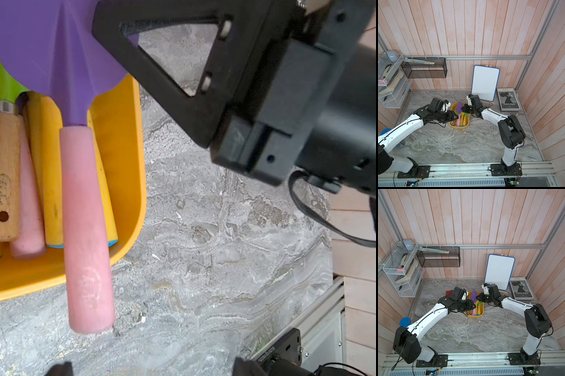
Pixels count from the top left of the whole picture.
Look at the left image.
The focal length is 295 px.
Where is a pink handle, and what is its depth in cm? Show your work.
Location: (86, 228)
Opposite edges: (77, 126), (93, 332)
Size in the image = sqrt((93 - 77)^2 + (332 - 126)^2) = 207 px
Actual size: about 9.9 cm
Depth = focal length * actual size / size in the image = 295 * 9.9 / 207 = 14.1 cm
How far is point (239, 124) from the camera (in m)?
0.113
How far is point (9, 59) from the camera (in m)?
0.135
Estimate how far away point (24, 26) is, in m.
0.130
